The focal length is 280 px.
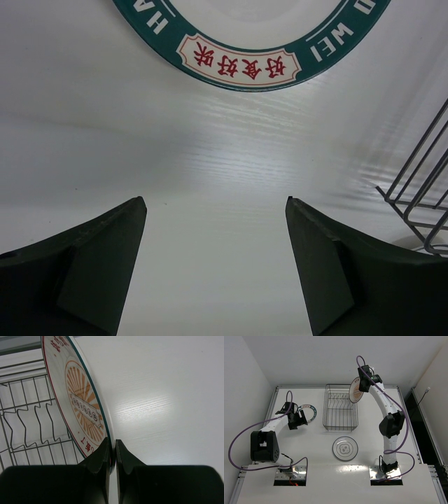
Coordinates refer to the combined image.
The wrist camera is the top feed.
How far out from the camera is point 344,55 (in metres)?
0.172

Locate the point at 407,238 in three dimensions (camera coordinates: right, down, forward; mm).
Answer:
(211, 83, 318)

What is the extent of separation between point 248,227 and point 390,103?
0.515 ft

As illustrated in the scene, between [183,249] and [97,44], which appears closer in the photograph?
[97,44]

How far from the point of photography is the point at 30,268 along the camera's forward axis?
61mm

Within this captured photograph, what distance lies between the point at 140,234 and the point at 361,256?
10.6 centimetres

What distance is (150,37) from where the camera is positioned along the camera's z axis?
14.1 centimetres

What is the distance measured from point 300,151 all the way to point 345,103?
0.163 ft

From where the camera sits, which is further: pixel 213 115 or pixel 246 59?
pixel 213 115

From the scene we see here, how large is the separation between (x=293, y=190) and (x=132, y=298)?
0.178 meters

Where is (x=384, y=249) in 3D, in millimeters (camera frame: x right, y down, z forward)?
(44, 23, 76)

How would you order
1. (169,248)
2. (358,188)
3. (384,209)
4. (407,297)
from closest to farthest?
(407,297) → (169,248) → (358,188) → (384,209)

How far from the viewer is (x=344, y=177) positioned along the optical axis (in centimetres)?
24.7

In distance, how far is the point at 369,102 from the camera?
21.5 cm

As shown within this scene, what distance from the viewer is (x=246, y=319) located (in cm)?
31.5

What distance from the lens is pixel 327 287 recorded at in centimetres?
8.9

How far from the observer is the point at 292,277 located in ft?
0.982
